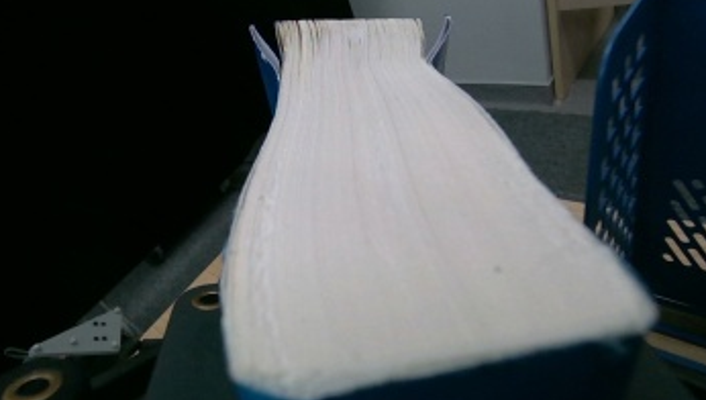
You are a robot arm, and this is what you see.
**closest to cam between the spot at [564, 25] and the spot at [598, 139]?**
spot at [598, 139]

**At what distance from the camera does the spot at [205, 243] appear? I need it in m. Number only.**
1.66

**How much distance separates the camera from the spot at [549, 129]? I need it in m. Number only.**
1.48

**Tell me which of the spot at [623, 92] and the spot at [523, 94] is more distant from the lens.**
spot at [523, 94]

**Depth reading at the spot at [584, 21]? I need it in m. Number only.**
1.56

